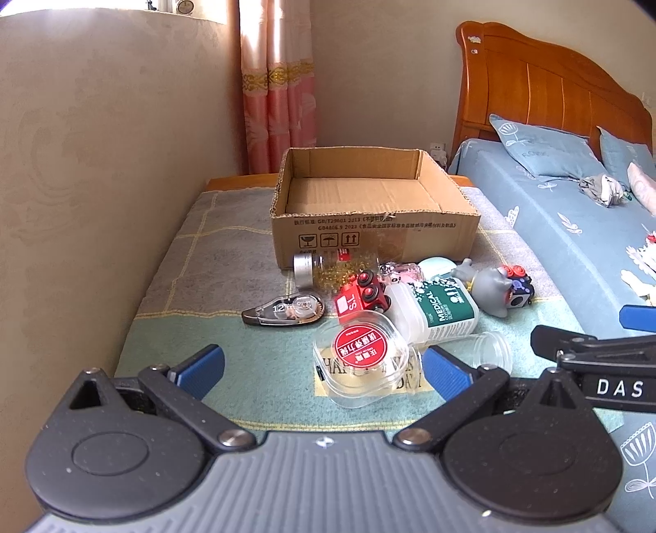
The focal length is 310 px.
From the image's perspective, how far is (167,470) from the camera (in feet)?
0.146

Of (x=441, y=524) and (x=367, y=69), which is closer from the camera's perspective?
(x=441, y=524)

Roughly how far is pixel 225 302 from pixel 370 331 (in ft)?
0.558

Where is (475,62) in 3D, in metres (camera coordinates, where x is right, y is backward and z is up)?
(0.690, -1.018, 0.969)

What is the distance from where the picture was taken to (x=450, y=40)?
105.5 cm

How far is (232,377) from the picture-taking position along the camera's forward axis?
26.6 centimetres

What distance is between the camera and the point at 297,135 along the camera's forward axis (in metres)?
0.876

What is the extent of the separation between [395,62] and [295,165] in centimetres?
109.9

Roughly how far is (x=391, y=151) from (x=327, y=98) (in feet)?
3.264

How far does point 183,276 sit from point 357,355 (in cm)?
24.8

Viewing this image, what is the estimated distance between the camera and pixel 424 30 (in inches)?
40.81

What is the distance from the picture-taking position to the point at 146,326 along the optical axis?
0.308m

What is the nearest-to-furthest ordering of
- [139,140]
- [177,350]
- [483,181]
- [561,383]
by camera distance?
[561,383], [177,350], [139,140], [483,181]

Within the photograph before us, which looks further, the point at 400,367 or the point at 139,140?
the point at 139,140

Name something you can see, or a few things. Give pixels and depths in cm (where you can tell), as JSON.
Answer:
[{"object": "clear red-labelled case", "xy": [361, 359]}, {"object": "empty cardboard box", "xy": [375, 229], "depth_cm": 34.0}]

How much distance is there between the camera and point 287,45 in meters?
0.656

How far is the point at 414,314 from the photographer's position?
0.881ft

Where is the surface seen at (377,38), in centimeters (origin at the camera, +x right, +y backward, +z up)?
(24.5, -108.6, 108.9)
